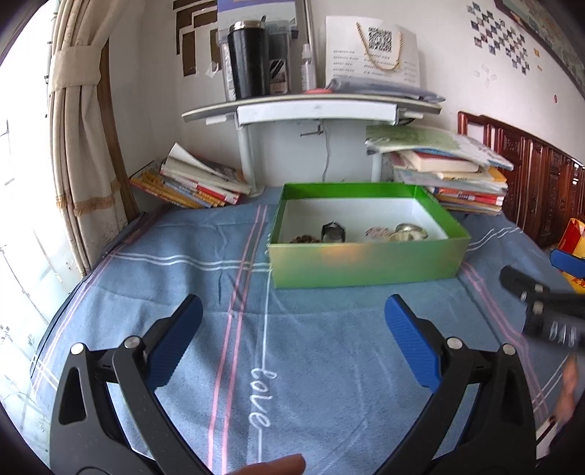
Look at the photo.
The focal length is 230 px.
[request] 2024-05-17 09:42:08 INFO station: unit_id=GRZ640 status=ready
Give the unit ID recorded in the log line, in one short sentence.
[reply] The unit ID is GRZ640.
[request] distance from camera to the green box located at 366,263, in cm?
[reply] 26.3
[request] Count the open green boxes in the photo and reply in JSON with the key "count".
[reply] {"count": 1}
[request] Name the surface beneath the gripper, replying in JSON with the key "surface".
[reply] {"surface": "blue cloth with stripes"}
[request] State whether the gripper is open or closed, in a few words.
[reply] The gripper is open.
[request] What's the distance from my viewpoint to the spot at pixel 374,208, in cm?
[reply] 43.1
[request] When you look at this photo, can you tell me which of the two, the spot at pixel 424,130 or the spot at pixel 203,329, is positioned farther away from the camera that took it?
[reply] spot at pixel 424,130
